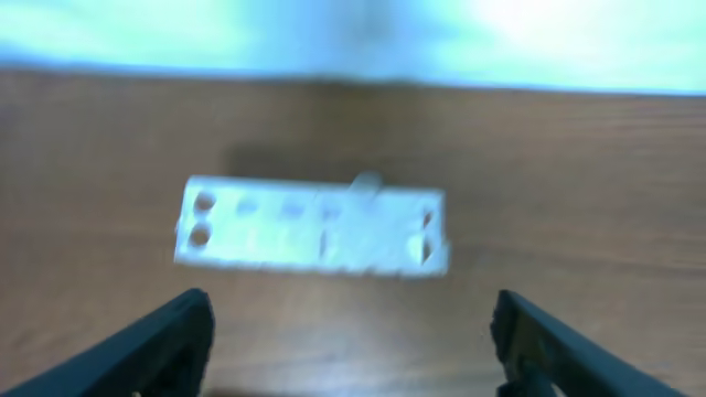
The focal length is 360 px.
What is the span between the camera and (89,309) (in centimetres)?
32.0

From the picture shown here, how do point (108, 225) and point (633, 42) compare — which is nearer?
point (633, 42)

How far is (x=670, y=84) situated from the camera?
13.73 inches

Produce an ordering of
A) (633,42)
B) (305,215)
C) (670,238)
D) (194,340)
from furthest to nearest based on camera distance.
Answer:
(670,238) → (633,42) → (305,215) → (194,340)

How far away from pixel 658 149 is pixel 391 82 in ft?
0.880

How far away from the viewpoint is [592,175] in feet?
1.126

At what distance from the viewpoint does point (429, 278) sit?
0.323 m

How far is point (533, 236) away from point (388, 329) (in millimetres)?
157

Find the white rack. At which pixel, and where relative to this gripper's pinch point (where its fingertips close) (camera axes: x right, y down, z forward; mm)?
[309,229], offset (-29, -12, 146)

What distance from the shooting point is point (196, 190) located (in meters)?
0.251

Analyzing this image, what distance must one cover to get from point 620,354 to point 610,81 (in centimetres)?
25.4

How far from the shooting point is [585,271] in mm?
322

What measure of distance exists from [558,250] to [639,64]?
0.183 metres

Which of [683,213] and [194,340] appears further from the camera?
[683,213]

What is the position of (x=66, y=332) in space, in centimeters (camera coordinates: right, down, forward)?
(-25.1, 11.5, 31.6)

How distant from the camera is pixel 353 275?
32.5cm

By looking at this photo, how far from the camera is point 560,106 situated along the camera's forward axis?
361mm

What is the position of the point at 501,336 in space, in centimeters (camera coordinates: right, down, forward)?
(3.8, 3.4, 9.1)
